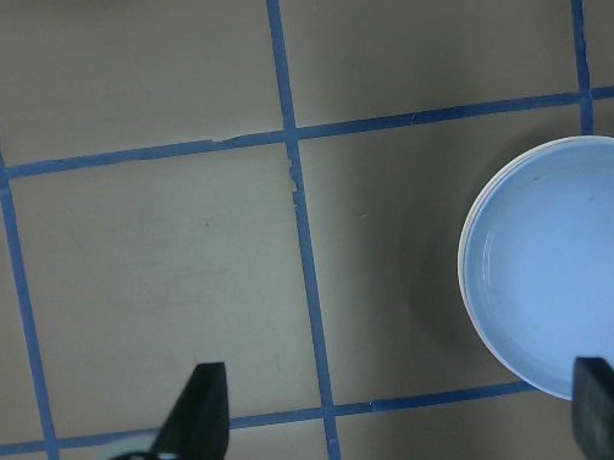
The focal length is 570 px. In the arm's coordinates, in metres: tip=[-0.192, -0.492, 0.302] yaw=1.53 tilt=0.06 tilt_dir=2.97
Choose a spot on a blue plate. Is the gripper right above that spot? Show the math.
Blue plate: pixel (595, 243)
Spot straight below the gripper: (367, 218)
Error right in the image ≈ 0.189 m
Error up in the image ≈ -0.023 m
Image right, in the arm's axes = (cos(yaw), sin(yaw)) = (cos(1.53), sin(1.53)) = (0.041, 0.999)
Image up, in the arm's axes = (-sin(yaw), cos(yaw)) = (-0.999, 0.041)
Move = error right × image right + error up × image up = 0.189 × (0.041, 0.999) + (-0.023) × (-0.999, 0.041) = (0.031, 0.188) m
Target = tip + move = (-0.192, -0.492) + (0.031, 0.188) = (-0.161, -0.304) m
Length of the move = √(0.031² + 0.188²) = 0.191 m
Lined up (within 0.02 m)? 0.191 ≥ 0.02, so no
